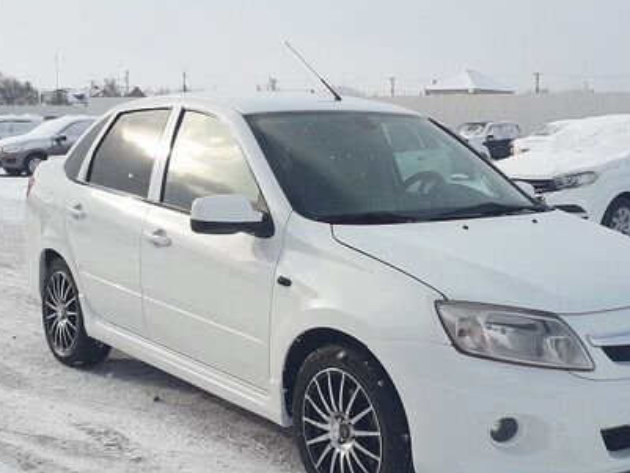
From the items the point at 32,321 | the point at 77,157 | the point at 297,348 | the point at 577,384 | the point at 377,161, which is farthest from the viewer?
the point at 32,321

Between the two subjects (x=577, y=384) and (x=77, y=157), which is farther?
(x=77, y=157)

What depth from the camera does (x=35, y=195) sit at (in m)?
6.42

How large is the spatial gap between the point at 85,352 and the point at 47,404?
24.5 inches

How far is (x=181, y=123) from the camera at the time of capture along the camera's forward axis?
5.20 meters

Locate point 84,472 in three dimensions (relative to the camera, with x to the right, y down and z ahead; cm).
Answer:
(-108, 110, 444)

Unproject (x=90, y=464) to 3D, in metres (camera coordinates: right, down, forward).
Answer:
(-1.07, 1.09, 4.53)

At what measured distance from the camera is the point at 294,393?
408cm

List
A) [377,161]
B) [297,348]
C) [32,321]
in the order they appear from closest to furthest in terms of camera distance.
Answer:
1. [297,348]
2. [377,161]
3. [32,321]

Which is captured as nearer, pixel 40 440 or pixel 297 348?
pixel 297 348

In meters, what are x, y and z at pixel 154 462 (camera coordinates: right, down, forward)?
(-0.77, 1.09, 4.53)

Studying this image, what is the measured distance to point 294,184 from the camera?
4391 mm

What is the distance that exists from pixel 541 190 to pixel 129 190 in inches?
258

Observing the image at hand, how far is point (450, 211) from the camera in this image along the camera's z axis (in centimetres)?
452

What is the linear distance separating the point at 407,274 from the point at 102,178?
8.61 ft

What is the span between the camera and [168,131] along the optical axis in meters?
5.26

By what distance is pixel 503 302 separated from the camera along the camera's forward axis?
350cm

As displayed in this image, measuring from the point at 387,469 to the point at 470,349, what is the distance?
0.61m

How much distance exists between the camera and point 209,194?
4718mm

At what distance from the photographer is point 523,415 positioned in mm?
3380

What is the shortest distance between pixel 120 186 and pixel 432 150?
1800 mm

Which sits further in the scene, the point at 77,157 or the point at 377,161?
the point at 77,157

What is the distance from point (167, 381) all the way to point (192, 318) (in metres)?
1.29
